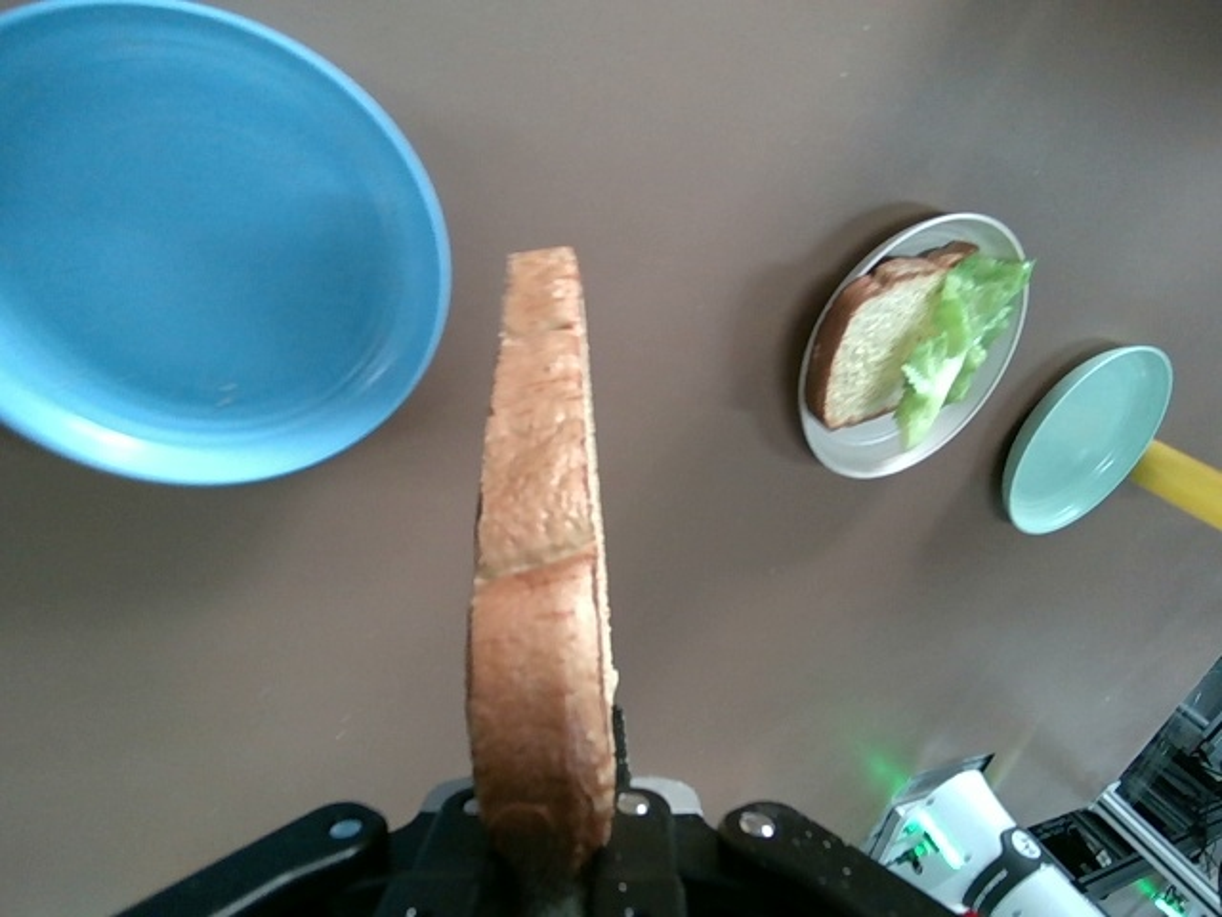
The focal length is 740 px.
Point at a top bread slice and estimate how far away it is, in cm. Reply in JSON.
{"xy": [875, 319], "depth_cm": 45.6}
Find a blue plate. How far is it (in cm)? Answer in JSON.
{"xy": [226, 249], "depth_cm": 32.1}
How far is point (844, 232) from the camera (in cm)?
46.9
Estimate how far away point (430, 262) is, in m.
0.344
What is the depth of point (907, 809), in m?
1.033
